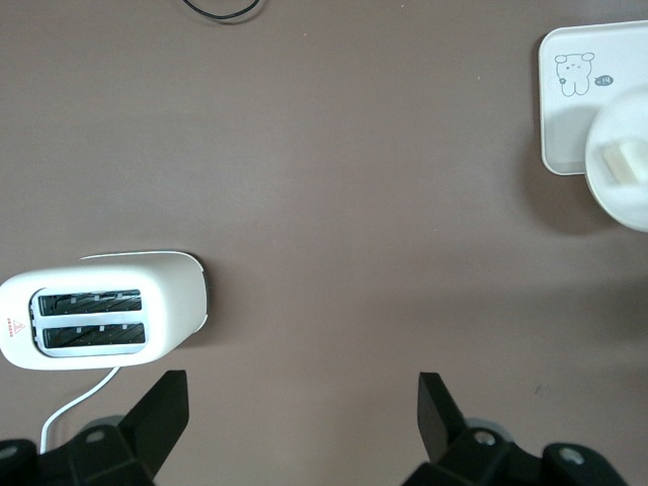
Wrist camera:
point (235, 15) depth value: 60.2cm
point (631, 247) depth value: 62.5cm
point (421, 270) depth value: 63.0cm
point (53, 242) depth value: 63.2cm
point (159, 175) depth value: 62.2cm
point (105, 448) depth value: 10.1cm
